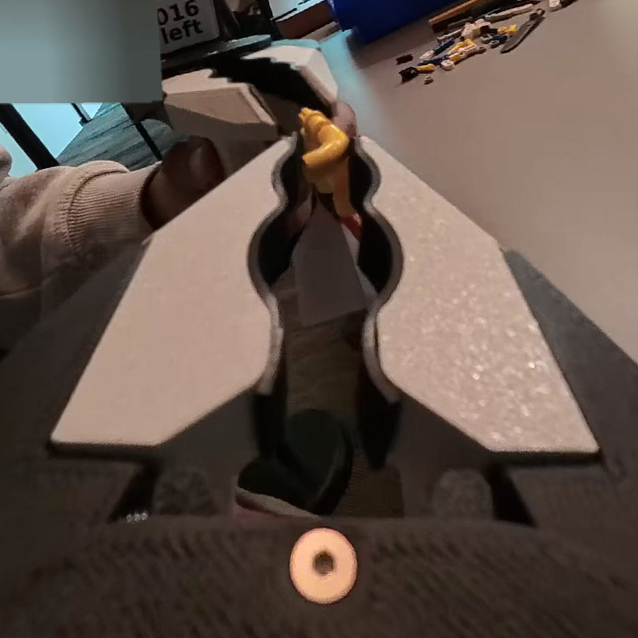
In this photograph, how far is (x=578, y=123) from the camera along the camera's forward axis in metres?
0.293

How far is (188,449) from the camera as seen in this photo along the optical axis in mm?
71

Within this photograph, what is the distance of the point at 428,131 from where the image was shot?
368 millimetres

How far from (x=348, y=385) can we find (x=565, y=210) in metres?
1.048

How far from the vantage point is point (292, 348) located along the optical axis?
133.3 cm

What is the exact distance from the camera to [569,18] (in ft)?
1.299

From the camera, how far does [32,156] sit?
703 mm

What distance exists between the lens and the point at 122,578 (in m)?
0.056

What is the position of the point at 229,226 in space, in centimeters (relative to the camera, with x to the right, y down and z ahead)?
(-1.6, -1.8, 9.8)

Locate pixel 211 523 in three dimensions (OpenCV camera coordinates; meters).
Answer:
(-0.010, 0.018, 0.059)

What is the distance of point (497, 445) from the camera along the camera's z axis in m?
0.069

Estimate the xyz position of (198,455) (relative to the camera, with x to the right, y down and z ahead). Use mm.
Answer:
(-14, 15, 72)

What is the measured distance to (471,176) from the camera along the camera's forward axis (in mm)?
307
